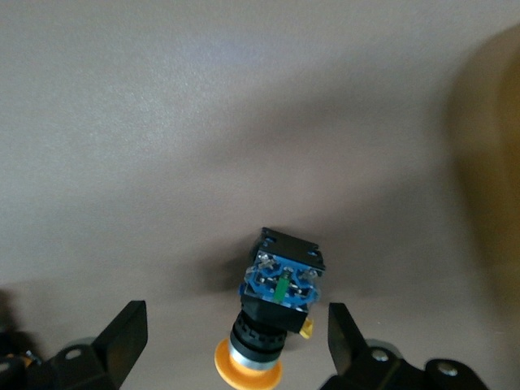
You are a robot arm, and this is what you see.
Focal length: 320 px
**Question:** The yellow tray seen at (496, 163), left or right of the fingertips, and how much? Report lengths in cm. Format: JSON Count right as positive.
**Answer:** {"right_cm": 12.4}

**Question:** Left/right offset of the yellow button seen at (278, 306) with respect to the end effector? Report lengths in cm. Format: JSON Positive means right.
**Answer:** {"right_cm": 1.8}

**Question:** Measure how far the yellow button seen at (278, 306) sits above or below the gripper's centerline in the wrist view. Report lengths in cm. Format: JSON Positive means up.
**Answer:** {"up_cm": 0.9}

